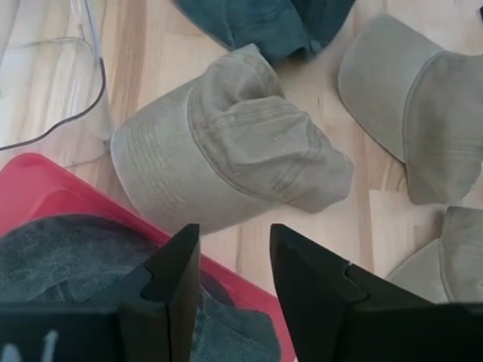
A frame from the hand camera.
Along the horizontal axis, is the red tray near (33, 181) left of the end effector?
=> yes
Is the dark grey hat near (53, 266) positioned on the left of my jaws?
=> yes
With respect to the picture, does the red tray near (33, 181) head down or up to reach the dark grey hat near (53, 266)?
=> down
